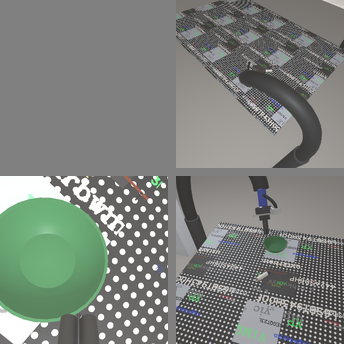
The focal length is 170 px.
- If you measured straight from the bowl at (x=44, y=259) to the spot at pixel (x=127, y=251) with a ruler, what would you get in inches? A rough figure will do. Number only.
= 4
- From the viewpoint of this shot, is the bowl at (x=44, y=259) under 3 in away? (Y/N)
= N
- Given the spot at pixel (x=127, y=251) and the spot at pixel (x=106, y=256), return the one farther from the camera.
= spot at pixel (x=127, y=251)
